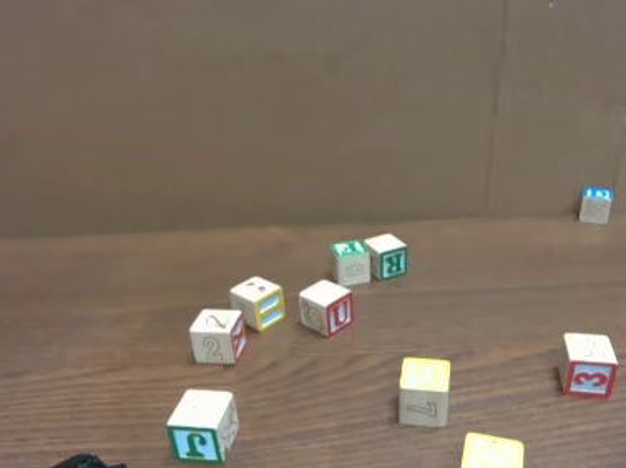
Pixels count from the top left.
what is distance of the white turtle-pictured cube @ (x=203, y=420) to the camera
0.30 metres

Estimate the white turtle-pictured cube @ (x=203, y=420)'s real width, not how big it looks in the image.
0.04 metres

Depth to the yellow-faced cube @ (x=492, y=462), please.
0.27 metres

